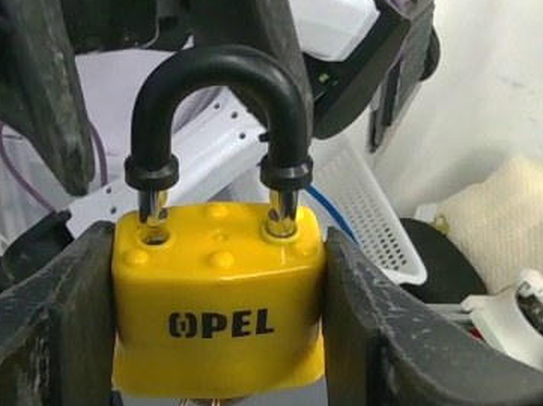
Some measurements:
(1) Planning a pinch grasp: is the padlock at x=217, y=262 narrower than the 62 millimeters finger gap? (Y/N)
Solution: Y
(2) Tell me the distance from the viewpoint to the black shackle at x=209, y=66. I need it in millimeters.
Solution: I'd estimate 114 millimeters.
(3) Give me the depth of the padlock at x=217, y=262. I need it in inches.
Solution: 5 inches, roughly.
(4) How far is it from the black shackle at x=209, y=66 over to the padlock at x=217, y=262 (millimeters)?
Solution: 37 millimeters or so.
